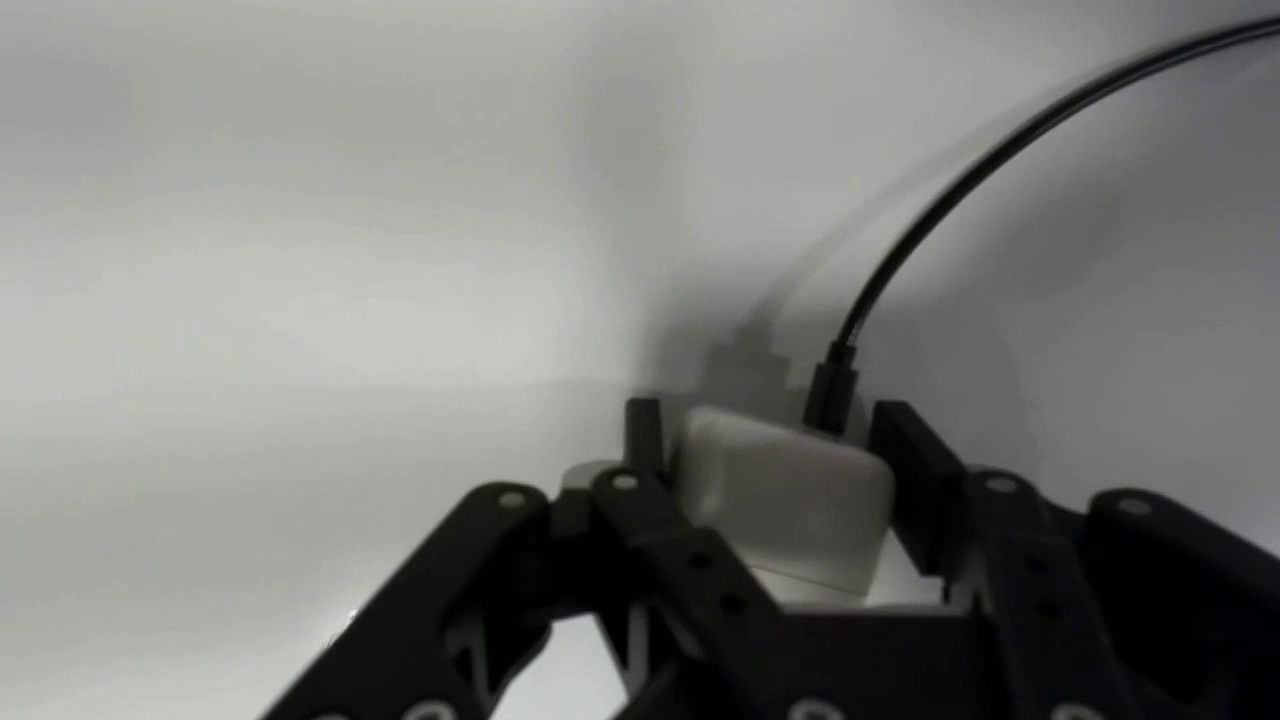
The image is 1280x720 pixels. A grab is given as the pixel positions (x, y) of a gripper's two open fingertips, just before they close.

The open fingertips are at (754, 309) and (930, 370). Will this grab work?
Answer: Yes

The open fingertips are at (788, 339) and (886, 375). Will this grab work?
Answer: Yes

